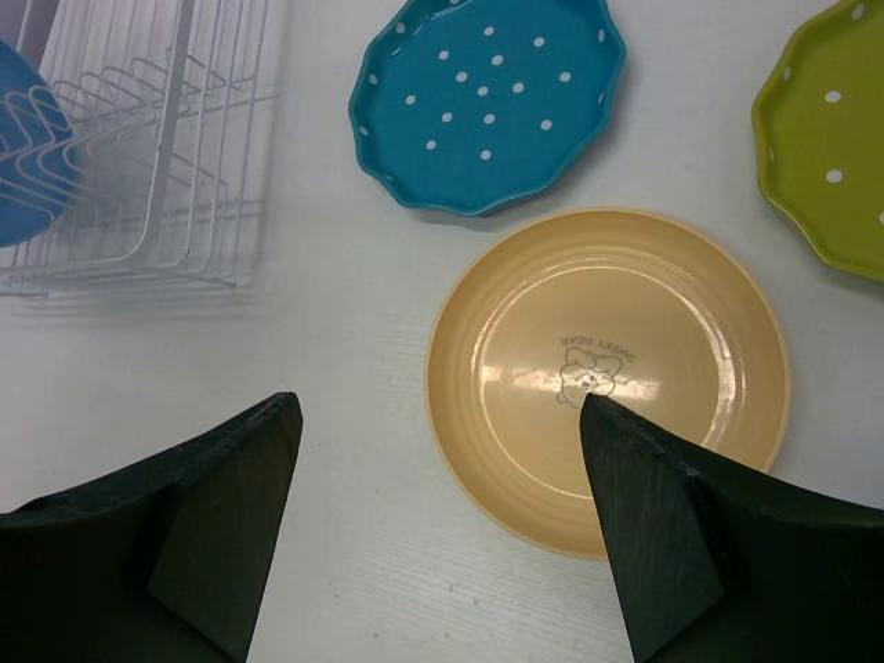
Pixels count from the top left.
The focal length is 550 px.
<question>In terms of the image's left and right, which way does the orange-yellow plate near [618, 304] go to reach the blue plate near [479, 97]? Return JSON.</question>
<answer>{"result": "left"}</answer>
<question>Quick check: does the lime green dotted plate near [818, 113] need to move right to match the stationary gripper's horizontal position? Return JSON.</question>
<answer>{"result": false}</answer>
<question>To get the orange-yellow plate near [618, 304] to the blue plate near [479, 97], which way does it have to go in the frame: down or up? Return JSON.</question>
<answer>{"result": "up"}</answer>
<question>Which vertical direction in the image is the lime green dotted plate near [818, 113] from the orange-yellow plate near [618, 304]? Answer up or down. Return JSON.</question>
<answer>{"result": "up"}</answer>
